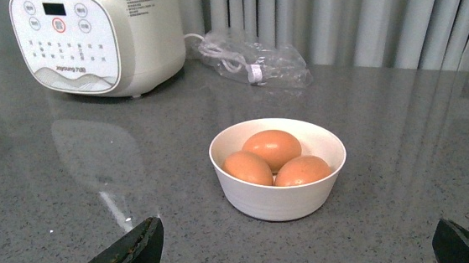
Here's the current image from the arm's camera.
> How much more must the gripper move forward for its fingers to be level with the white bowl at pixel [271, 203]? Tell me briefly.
About 12.6 centimetres, forward only.
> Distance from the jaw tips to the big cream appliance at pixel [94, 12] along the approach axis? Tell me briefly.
Still 36.6 centimetres.
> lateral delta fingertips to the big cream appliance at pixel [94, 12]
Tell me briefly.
22.1 centimetres left.
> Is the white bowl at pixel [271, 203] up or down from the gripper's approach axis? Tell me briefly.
Move the gripper down.
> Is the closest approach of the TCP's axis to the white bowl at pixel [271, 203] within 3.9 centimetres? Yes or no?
no
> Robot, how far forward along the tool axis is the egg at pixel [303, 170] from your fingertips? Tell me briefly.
Around 14.7 centimetres to go.
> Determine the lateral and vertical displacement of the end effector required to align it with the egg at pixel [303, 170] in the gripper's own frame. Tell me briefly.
The gripper should go 2.1 centimetres right and 7.4 centimetres down.
